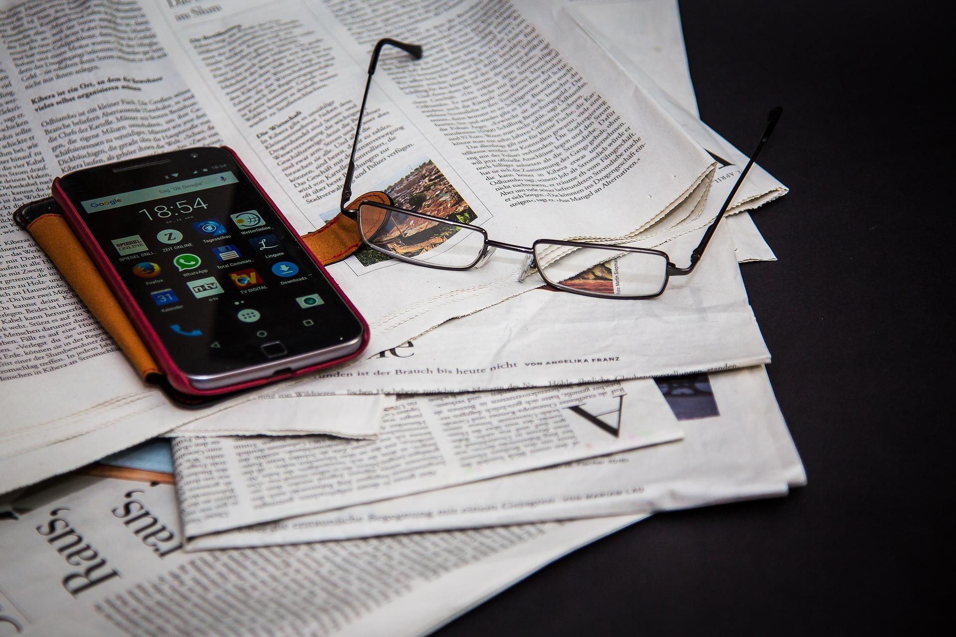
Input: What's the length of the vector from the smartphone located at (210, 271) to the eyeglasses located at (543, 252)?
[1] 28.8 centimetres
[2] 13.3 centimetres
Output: [2] 13.3 centimetres
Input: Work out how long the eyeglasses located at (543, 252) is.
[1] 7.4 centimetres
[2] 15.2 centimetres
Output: [2] 15.2 centimetres
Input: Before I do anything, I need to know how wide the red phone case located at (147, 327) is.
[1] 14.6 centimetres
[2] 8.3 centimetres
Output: [2] 8.3 centimetres
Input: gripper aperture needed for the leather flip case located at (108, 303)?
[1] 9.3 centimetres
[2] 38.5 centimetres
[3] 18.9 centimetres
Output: [1] 9.3 centimetres
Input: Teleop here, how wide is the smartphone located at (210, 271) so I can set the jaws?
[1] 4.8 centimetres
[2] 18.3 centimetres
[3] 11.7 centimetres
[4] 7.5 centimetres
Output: [4] 7.5 centimetres
